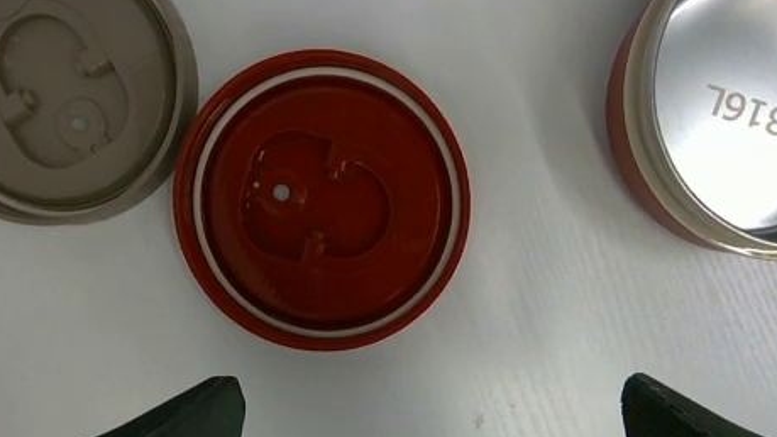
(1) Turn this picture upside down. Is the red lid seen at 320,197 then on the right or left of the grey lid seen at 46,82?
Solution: left
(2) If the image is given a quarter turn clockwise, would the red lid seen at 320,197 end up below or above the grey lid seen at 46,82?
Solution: below
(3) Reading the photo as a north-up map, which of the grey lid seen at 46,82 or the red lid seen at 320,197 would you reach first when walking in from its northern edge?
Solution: the grey lid
